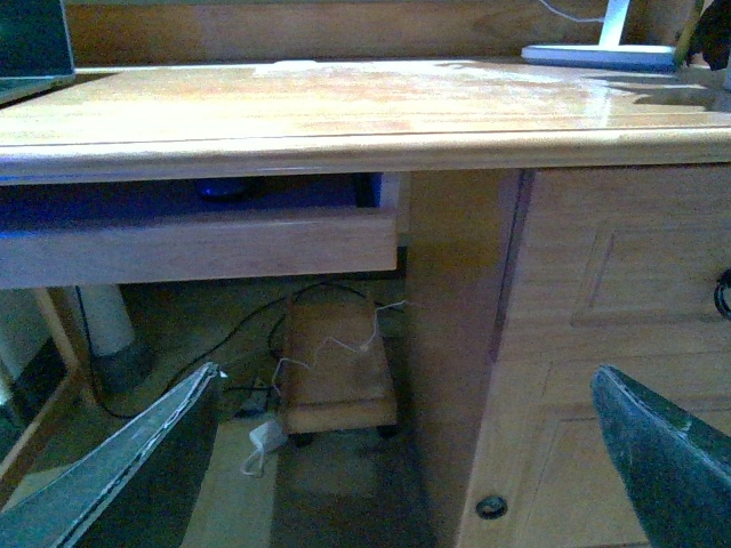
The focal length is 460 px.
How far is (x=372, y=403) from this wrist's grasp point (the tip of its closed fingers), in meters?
0.926

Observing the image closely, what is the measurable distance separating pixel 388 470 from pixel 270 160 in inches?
31.75

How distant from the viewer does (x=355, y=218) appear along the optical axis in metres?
0.343

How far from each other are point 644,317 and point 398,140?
285mm

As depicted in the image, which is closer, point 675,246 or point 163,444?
point 163,444

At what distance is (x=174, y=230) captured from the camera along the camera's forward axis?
332 mm

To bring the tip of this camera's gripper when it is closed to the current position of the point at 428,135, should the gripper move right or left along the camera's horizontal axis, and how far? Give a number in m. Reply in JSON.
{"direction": "right", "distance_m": 0.035}

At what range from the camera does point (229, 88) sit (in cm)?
49.1

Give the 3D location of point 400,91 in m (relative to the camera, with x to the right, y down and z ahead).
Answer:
(0.034, -0.188, 0.455)

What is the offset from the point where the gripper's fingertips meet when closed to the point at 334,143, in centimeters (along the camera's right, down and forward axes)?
(-2.9, -11.4, 20.3)

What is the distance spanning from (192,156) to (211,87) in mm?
248

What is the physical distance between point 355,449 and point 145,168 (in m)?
0.832

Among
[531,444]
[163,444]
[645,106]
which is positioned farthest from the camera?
[531,444]

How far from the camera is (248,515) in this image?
0.873m

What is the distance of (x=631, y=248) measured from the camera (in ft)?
1.217

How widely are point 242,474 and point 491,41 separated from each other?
0.972m

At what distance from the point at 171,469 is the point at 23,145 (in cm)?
32.0

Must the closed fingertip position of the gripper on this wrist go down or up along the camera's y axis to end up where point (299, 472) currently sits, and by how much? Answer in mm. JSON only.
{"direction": "down", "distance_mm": 383}

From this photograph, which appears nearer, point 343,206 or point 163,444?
point 163,444

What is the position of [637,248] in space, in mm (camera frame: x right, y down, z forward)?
(224, -26, 371)

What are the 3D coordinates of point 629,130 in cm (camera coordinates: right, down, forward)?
(18.8, -10.6, 32.1)

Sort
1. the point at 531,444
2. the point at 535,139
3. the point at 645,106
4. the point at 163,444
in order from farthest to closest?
the point at 531,444, the point at 645,106, the point at 535,139, the point at 163,444

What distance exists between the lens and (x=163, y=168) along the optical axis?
11.88 inches

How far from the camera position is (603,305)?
1.314 feet

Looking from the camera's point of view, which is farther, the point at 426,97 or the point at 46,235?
the point at 426,97

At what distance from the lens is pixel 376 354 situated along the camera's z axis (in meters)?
1.124

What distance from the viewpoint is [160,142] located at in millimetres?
303
